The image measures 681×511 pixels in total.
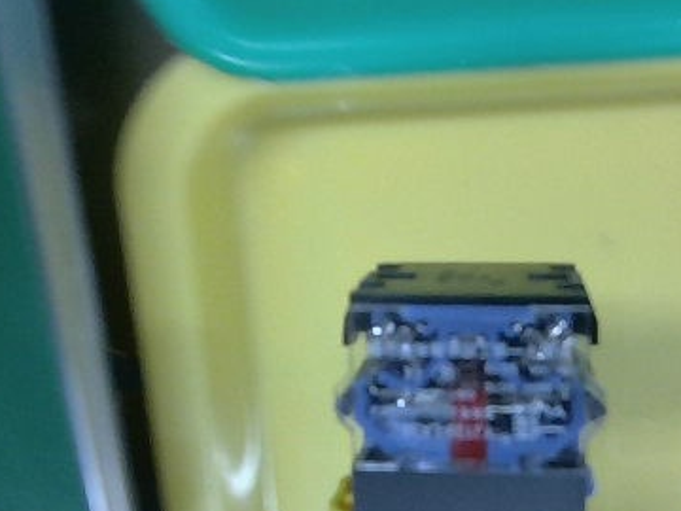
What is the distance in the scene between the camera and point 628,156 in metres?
0.239

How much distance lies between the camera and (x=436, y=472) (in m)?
0.111

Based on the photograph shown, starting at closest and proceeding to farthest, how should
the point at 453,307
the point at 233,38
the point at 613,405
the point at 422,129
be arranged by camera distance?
the point at 453,307, the point at 233,38, the point at 422,129, the point at 613,405

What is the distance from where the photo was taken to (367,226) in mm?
244

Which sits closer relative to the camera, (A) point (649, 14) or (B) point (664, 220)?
(A) point (649, 14)

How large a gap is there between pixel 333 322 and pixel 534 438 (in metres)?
0.144

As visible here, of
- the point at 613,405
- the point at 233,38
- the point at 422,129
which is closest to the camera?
the point at 233,38

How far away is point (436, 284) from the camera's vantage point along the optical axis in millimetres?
124

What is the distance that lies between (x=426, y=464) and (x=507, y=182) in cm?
14.2

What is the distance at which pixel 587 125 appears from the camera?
0.772 feet

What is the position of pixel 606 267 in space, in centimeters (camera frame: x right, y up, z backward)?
(7.7, -0.4, -25.0)

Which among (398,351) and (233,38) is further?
(233,38)

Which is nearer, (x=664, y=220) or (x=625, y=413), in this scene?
(x=664, y=220)

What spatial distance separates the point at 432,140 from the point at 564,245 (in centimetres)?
5.0

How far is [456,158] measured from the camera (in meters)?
0.238

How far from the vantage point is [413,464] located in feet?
0.368

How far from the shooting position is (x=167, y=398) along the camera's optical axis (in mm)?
242

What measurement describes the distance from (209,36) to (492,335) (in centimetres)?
12.5

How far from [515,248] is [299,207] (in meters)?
0.062

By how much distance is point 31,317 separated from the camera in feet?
0.799

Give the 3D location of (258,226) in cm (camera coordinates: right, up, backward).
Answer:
(-2.2, 0.8, -24.3)

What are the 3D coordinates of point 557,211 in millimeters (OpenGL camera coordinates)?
(61, 13, -244)
